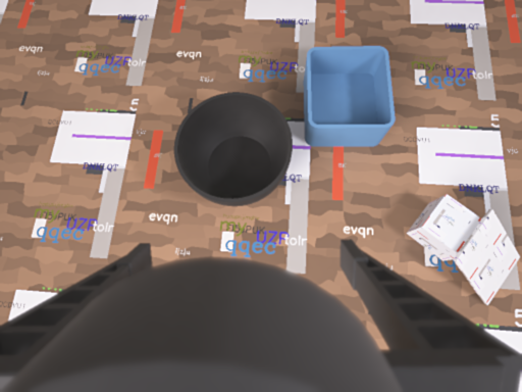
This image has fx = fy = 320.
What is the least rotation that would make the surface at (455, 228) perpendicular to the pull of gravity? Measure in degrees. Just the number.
0
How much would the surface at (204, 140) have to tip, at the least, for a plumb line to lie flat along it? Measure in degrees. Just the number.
28
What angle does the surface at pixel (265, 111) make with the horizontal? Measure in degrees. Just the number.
84
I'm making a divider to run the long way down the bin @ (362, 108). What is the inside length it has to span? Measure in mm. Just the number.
127
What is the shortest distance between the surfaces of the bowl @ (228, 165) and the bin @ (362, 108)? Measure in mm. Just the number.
35
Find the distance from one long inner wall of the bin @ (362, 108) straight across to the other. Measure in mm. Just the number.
112
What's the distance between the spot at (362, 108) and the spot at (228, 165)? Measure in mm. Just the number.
239
